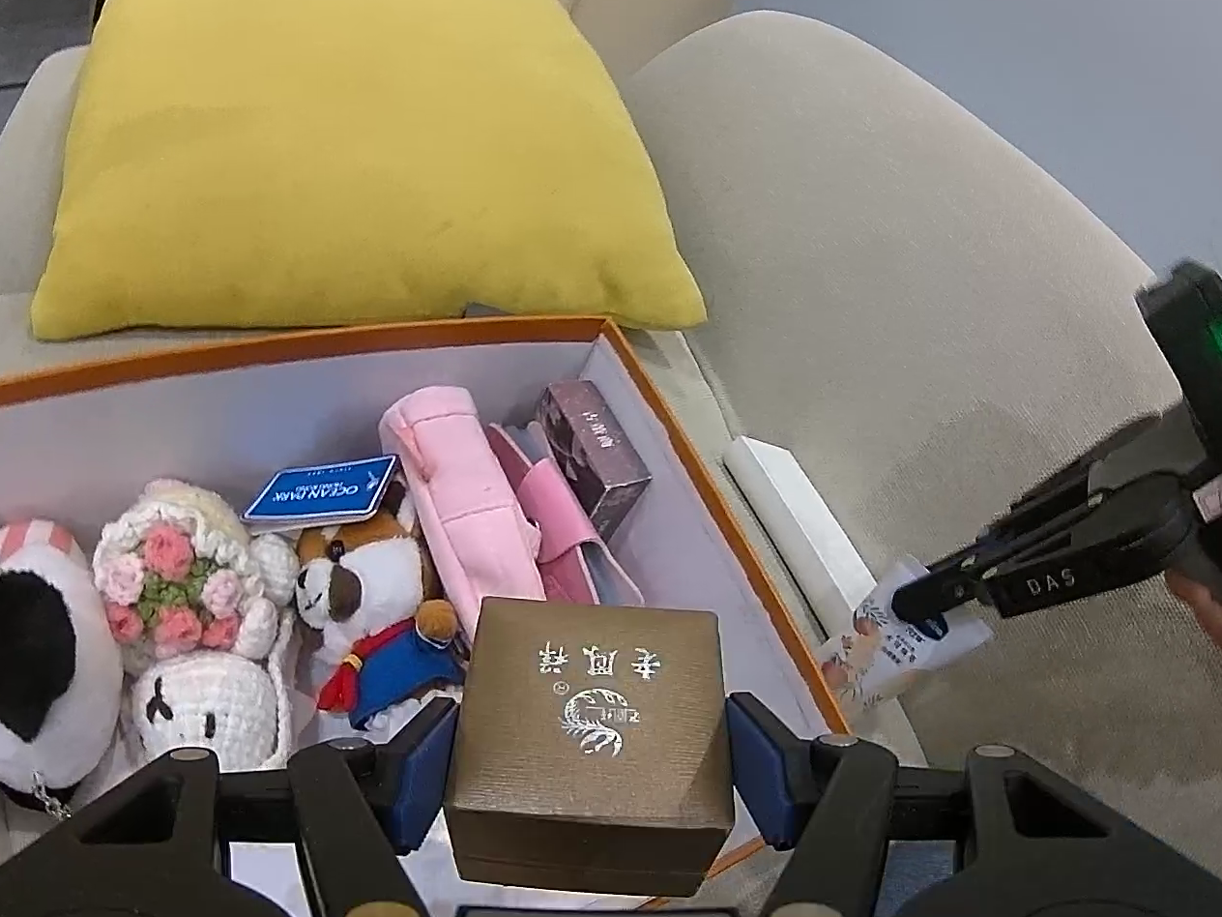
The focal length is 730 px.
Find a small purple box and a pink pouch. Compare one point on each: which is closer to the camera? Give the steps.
Small purple box: pixel (605, 475), depth ~ 28.2 cm
Pink pouch: pixel (482, 541), depth ~ 25.5 cm
Depths: 25.5 < 28.2
Closer: pink pouch
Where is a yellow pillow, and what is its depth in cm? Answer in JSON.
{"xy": [321, 121], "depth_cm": 34.5}
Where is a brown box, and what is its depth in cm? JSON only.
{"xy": [590, 777], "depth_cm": 12.0}
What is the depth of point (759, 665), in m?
0.260
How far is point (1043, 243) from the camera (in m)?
0.362
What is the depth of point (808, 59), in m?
0.504
